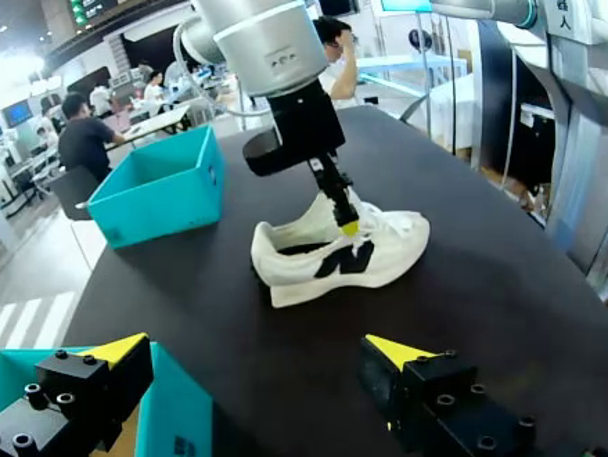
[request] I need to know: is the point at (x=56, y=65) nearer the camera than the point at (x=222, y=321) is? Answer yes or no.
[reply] no
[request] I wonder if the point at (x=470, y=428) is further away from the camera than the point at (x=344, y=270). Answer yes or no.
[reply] no
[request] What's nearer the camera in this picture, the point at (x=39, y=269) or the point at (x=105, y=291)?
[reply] the point at (x=105, y=291)
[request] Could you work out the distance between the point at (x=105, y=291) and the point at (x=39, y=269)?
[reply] 261.7 cm
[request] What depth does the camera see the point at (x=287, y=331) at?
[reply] 39.5 cm
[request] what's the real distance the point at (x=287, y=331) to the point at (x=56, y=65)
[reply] 809.0 cm
